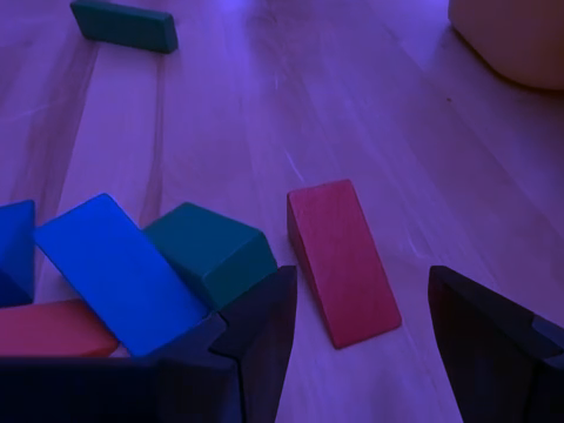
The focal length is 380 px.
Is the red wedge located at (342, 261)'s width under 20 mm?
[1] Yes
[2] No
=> [2]
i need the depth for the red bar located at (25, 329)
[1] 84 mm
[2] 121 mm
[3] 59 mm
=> [2]
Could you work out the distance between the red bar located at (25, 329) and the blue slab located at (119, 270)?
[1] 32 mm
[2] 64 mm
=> [1]
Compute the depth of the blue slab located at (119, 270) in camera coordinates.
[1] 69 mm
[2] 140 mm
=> [2]
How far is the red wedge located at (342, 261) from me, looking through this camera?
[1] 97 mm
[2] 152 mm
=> [2]
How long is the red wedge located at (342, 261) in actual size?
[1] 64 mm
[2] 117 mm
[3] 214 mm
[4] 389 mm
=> [1]
